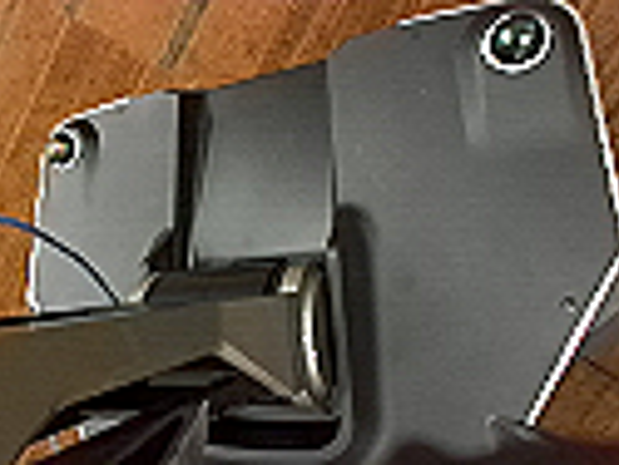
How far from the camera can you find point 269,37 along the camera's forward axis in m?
0.79

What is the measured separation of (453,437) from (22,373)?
33.6 centimetres

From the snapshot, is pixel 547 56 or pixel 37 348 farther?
pixel 547 56

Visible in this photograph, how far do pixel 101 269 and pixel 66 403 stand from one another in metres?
0.39

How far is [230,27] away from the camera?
0.81 meters

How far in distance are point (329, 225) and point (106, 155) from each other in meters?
0.29

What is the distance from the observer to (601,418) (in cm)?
59.5

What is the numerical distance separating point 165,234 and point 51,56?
0.72 metres

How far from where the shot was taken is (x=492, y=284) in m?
0.39

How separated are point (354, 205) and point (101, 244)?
30.3 centimetres

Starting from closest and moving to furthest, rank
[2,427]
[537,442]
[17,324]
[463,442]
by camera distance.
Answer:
[537,442], [2,427], [17,324], [463,442]

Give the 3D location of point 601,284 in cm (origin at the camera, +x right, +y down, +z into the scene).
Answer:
(23.1, 4.1, 36.8)

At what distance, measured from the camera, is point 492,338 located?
38.7 centimetres

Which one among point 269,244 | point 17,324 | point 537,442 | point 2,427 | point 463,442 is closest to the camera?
point 537,442

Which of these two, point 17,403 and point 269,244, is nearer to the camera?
point 17,403

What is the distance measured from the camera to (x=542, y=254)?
0.39 metres

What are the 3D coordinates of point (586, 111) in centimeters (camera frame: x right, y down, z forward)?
(23.0, -10.1, 38.5)

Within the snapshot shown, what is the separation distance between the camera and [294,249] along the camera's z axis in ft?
1.54

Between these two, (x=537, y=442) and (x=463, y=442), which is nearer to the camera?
(x=537, y=442)

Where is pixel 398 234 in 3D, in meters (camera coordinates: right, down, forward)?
(0.081, 0.002, 0.417)

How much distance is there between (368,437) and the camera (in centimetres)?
39.1

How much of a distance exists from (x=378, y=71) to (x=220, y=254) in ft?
0.85

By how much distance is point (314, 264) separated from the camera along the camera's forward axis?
0.39 meters
